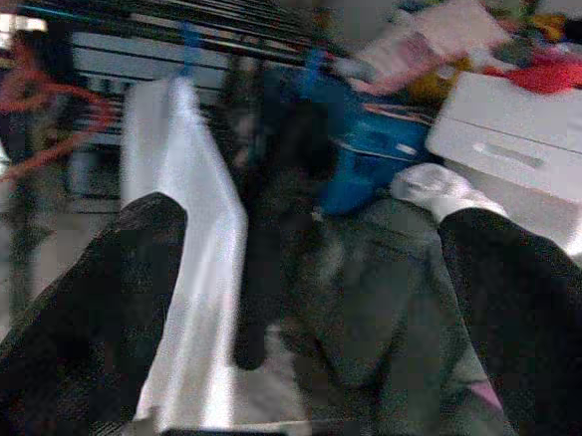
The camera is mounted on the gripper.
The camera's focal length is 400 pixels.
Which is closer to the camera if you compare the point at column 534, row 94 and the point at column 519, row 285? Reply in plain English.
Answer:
Between the point at column 534, row 94 and the point at column 519, row 285, the lens is nearest to the point at column 519, row 285.
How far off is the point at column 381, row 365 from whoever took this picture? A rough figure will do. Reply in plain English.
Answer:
The point at column 381, row 365 lies at roughly 0.91 m from the camera.
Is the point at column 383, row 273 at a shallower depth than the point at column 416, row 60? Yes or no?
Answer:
Yes.
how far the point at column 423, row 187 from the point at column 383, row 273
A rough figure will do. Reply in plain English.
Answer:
The distance from the point at column 423, row 187 to the point at column 383, row 273 is 0.20 m.
